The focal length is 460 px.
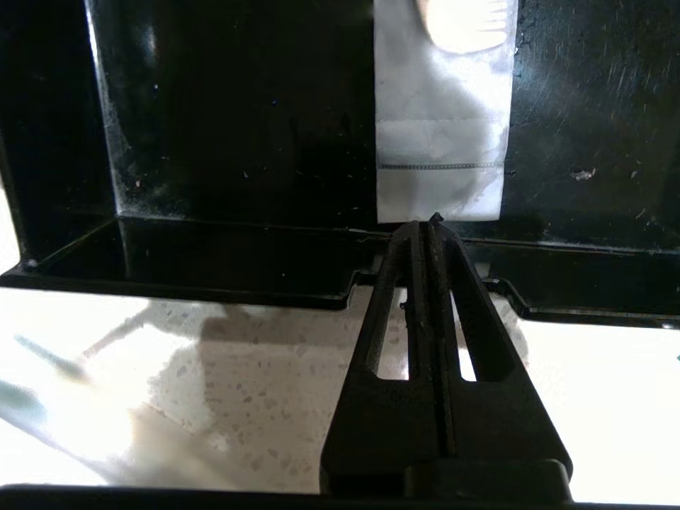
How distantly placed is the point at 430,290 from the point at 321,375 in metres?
0.09

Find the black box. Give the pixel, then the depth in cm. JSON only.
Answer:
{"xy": [214, 263], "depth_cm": 13.4}

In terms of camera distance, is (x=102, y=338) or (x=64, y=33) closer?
(x=64, y=33)

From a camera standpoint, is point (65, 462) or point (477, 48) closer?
point (477, 48)

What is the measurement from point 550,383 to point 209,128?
153mm

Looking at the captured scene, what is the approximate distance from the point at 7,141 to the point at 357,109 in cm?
9.0

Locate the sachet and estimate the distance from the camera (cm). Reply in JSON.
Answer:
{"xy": [438, 171], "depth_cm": 13.9}

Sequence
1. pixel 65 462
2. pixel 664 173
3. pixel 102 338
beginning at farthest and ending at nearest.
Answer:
pixel 65 462
pixel 102 338
pixel 664 173

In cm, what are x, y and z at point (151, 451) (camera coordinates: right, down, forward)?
(-7.2, 7.6, 18.4)

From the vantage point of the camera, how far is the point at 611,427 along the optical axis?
175mm

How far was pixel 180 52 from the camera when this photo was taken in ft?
0.46

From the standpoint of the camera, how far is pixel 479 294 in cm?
10.1

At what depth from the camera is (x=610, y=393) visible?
0.17 meters

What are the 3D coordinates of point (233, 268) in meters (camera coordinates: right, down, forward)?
(-0.029, 0.004, 0.131)

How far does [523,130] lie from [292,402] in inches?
5.09

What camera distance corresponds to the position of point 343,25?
13.4 centimetres

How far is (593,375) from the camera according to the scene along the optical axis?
0.17 metres

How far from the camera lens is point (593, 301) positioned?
11.6 cm

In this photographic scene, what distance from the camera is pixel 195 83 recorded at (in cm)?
14.4
